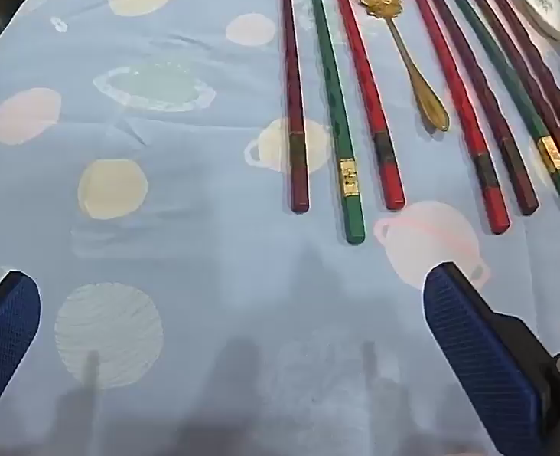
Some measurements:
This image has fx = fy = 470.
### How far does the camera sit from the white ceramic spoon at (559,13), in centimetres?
Estimated at 25.0 cm.

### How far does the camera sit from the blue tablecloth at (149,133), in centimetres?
Estimated at 22.5 cm.

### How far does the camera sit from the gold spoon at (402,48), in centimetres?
Estimated at 24.6 cm.

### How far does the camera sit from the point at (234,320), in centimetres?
Estimated at 18.4 cm.

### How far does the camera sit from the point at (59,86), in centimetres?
Estimated at 24.4 cm.

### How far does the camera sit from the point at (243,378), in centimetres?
Estimated at 17.3 cm.

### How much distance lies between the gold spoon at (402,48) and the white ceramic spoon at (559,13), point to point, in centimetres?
Best guess: 12.5 cm.

